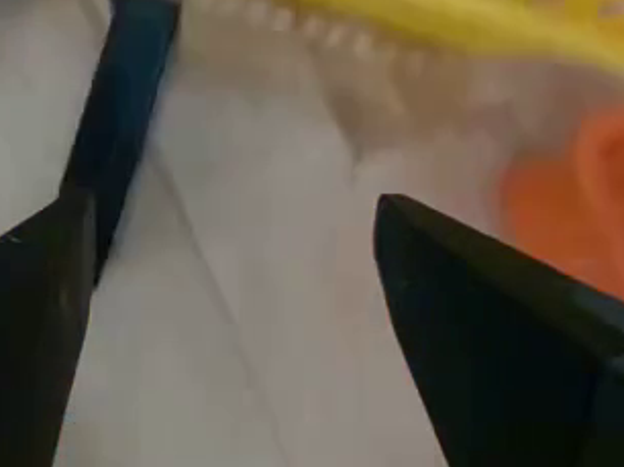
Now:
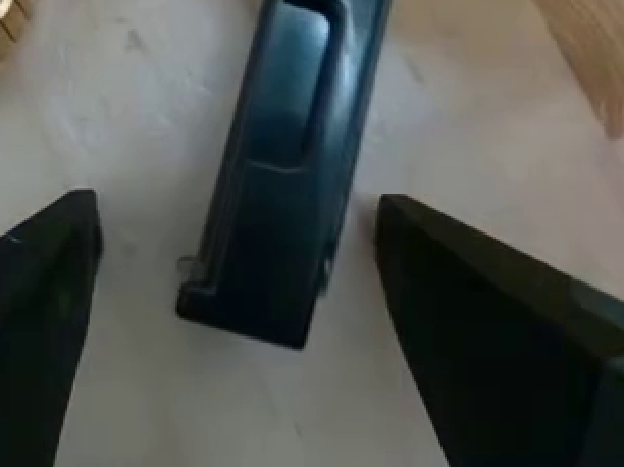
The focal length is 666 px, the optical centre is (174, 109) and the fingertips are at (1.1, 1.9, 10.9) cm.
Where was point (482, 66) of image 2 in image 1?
[268, 107]
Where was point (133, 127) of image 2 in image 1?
[25, 140]
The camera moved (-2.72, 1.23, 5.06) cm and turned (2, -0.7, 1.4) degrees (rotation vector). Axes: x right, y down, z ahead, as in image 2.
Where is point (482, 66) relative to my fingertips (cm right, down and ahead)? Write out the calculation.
Same point in image 1: (268, 107)
Lens distortion: small
Corrected for the turn = (268, 107) rotated by (-2, 0.7, -1.4) degrees = (277, 128)
Disparity in x = 277 - 482 = -205 px
Pixels from centre = 277 - 174 = 103 px
Depth = (focal length * move right - pixels from centre * move ahead) / disparity = (666 * (-2.72) - 103 * 5.06) / (-205) = (-1811.52 - 521.18) / (-205) = -2332.7 / (-205) = 11.4 cm
Right of the camera = (x - centre x) * depth / focal length = (482 - 174) * 11.4 / 666 = 5.3 cm
Down from the camera = (y - centre y) * depth / focal length = (66 - 109) * 11.4 / 666 = -0.7 cm
From the fingertips = (right, down, depth) - fingertips = (5.3, -0.7, 11.4) - (1.1, 1.9, 10.9) = (4.2, -2.6, 0.5) cm
Between the fingers? no
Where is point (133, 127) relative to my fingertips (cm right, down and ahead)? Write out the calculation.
Same point in image 1: (25, 140)
Lens distortion: small
Corrected for the turn = (25, 140) rotated by (-2, 0.7, -1.4) degrees = (34, 167)
Disparity in x = 34 - 133 = -99 px
Pixels from centre = 34 - 174 = -140 px
Depth = (focal length * move right - pixels from centre * move ahead) / disparity = (666 * (-2.72) - (-140) * 5.06) / (-99) = (-1811.52 - (-708.4)) / (-99) = -1103.12 / (-99) = 11.1 cm
Right of the camera = (x - centre x) * depth / focal length = (133 - 174) * 11.1 / 666 = -0.7 cm
Down from the camera = (y - centre y) * depth / focal length = (127 - 109) * 11.1 / 666 = 0.3 cm
From the fingertips = (right, down, depth) - fingertips = (-0.7, 0.3, 11.1) - (1.1, 1.9, 10.9) = (-1.8, -1.6, 0.2) cm
Between the fingers? maybe
